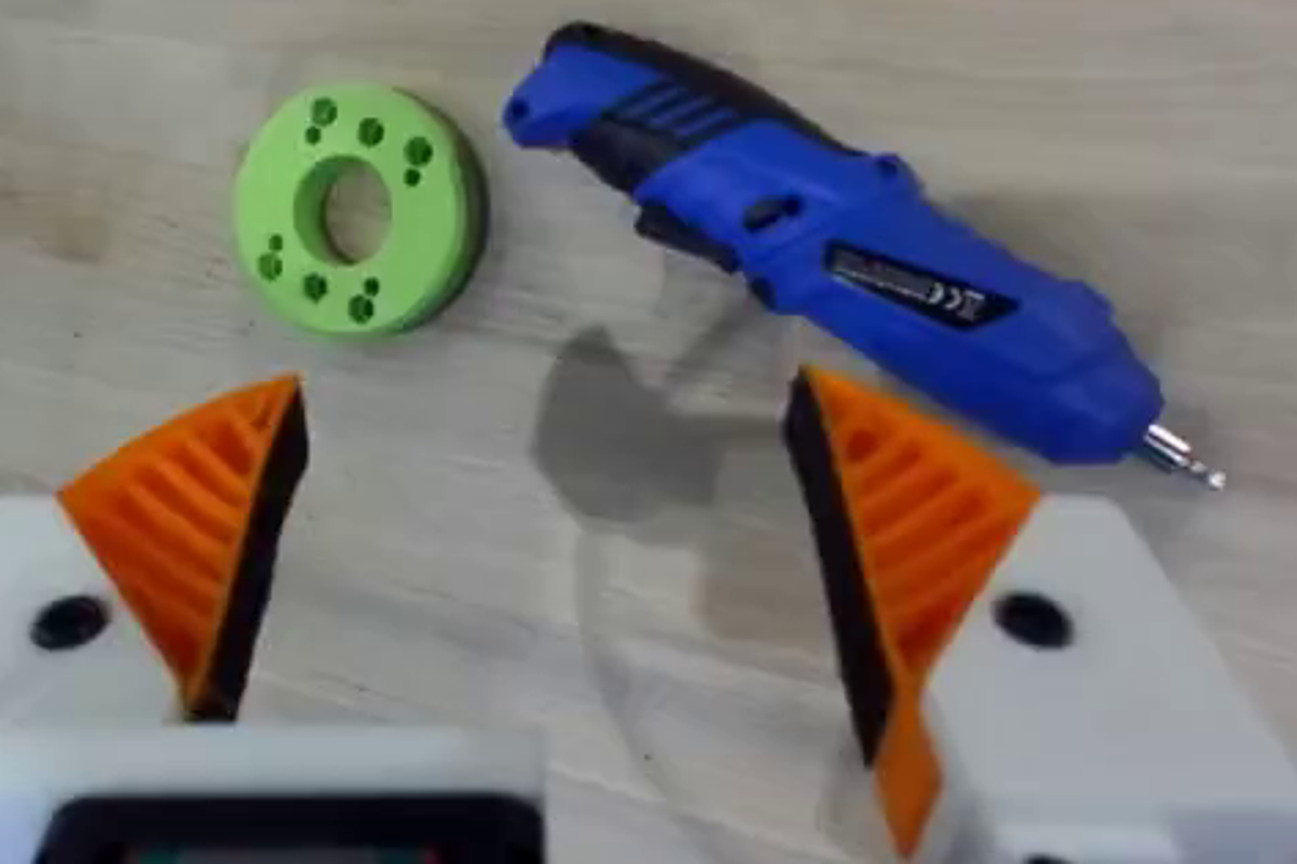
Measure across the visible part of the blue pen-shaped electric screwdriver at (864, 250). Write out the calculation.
Actual size: about 19.7 cm
Edge pixels: (536, 68), (1157, 412)
Apparent size = sqrt((1157 - 536)^2 + (412 - 68)^2) = 710 px
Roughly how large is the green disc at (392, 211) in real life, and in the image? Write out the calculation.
Actual size: about 9.1 cm
Edge pixels: (234, 211), (483, 211)
Apparent size = 483 - 234 = 249 px
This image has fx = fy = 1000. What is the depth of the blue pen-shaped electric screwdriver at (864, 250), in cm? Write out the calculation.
Depth = focal length * actual size / apparent size = 1000 * 19.7 / 710 = 27.7 cm
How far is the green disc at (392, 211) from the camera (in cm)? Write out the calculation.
Depth = focal length * actual size / apparent size = 1000 * 9.1 / 249 = 36.5 cm
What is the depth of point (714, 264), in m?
0.33
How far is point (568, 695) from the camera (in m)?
0.35
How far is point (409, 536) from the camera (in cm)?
36.8
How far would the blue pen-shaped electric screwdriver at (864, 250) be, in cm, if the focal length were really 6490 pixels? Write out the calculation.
Depth = focal length * actual size / apparent size = 6490 * 19.7 / 710 = 180.1 cm
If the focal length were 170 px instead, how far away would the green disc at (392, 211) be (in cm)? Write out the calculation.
Depth = focal length * actual size / apparent size = 170 * 9.1 / 249 = 6.2 cm
